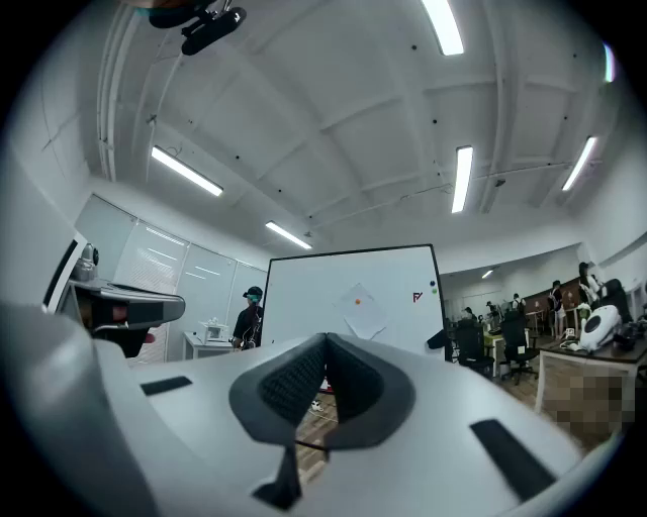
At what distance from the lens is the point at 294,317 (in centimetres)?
102.6

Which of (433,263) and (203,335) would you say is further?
(203,335)

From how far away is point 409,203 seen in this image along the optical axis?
3464 mm

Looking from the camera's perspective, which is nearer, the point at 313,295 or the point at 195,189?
the point at 313,295

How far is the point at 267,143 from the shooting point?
2239mm

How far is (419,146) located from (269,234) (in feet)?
14.148

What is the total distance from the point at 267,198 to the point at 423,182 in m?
3.476

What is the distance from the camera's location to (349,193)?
321.2 cm

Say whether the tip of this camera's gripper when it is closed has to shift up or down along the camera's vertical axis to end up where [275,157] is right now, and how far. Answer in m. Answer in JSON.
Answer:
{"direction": "up", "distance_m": 1.950}

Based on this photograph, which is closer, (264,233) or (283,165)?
(283,165)

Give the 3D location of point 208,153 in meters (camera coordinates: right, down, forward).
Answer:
(-2.105, -1.868, 2.034)

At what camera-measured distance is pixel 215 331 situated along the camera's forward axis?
2068mm

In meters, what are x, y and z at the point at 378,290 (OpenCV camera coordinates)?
(0.334, 0.208, 0.922)

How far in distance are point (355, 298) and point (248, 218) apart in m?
4.010

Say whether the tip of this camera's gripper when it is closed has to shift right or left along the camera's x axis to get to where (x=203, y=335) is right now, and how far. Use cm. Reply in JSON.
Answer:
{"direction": "left", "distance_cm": 184.3}

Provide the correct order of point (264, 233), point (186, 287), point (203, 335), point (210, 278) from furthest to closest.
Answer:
1. point (264, 233)
2. point (210, 278)
3. point (186, 287)
4. point (203, 335)

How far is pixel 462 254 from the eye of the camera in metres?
3.149

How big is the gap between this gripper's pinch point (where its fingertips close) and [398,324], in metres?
0.888

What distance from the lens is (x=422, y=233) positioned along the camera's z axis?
12.492ft

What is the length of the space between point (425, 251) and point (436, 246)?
136.91 inches

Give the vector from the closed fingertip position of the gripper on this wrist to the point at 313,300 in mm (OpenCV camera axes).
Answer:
(-74, 246, 924)

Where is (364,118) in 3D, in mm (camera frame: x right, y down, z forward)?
(604, -2162, 1849)

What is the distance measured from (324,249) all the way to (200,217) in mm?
3687

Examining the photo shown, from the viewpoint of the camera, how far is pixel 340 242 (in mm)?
4983

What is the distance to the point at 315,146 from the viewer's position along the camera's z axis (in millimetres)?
2286

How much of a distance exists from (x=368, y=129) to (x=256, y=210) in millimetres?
3181

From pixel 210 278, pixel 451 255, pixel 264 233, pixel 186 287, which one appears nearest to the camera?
pixel 186 287
